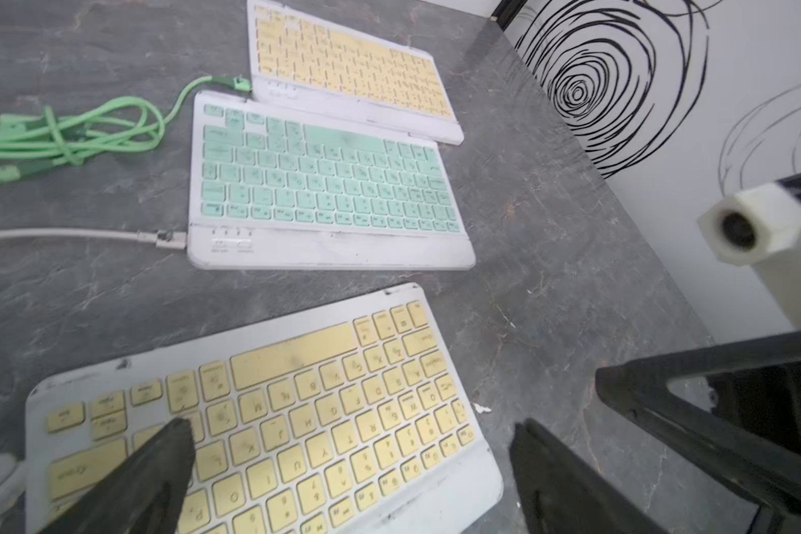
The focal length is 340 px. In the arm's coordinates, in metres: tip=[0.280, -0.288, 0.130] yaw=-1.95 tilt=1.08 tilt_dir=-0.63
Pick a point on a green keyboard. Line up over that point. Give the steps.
Green keyboard: pixel (284, 170)
Where the gripper would land: (262, 445)
Gap right in the picture ≈ -0.007 m, ignoring height (the point only appears right of the landing spot because of the viewpoint)
Gap up in the picture ≈ 0.183 m
Picture right, in the arm's axes = (cos(yaw), sin(yaw)) = (cos(-1.95), sin(-1.95)) = (-0.370, -0.929)
Picture up, in the arm's axes = (-sin(yaw), cos(yaw)) = (0.929, -0.370)
Move = gap right × picture right + gap up × picture up = -0.007 × (-0.370, -0.929) + 0.183 × (0.929, -0.370) = (0.173, -0.061) m
Target = tip + move = (0.280, -0.288) + (0.173, -0.061) = (0.453, -0.349) m
Length of the move = √(0.173² + (-0.061)²) = 0.183 m
Lined up already (within 0.02 m)? 0.183 ≥ 0.02, so no
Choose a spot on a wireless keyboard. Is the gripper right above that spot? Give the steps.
Wireless keyboard: pixel (322, 402)
Where the gripper would land: (262, 445)
Gap right in the picture ≈ 0.033 m
Gap up in the picture ≈ 0.022 m
Picture right, in the arm's axes = (cos(yaw), sin(yaw)) = (cos(-1.95), sin(-1.95)) = (-0.370, -0.929)
Picture up, in the arm's axes = (-sin(yaw), cos(yaw)) = (0.929, -0.370)
Move = gap right × picture right + gap up × picture up = 0.033 × (-0.370, -0.929) + 0.022 × (0.929, -0.370) = (0.008, -0.039) m
Target = tip + move = (0.280, -0.288) + (0.008, -0.039) = (0.288, -0.327) m
Length of the move = √(0.008² + (-0.039)²) = 0.040 m
Lined up (within 0.02 m)? 0.040 ≥ 0.02, so no
